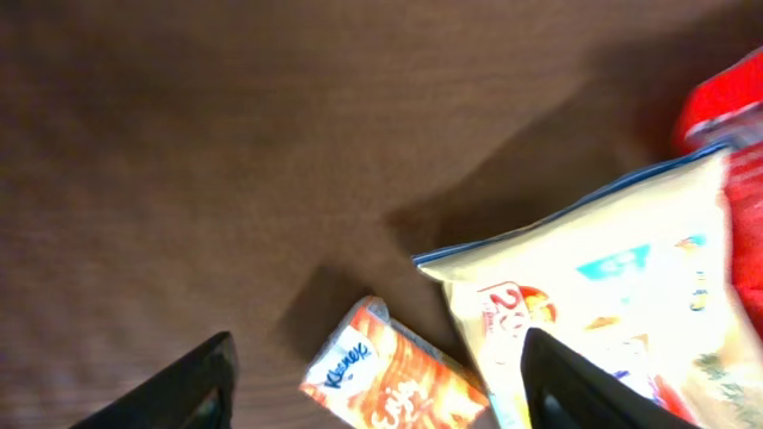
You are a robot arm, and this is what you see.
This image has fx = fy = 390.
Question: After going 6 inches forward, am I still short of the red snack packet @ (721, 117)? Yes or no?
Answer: no

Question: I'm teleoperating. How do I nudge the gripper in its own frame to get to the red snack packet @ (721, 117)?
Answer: right: 5.6 inches; up: 1.5 inches; forward: 3.6 inches

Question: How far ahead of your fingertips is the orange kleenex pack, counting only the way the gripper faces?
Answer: ~2.1 inches

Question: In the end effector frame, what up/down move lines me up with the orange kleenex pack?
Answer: down: 2.8 inches

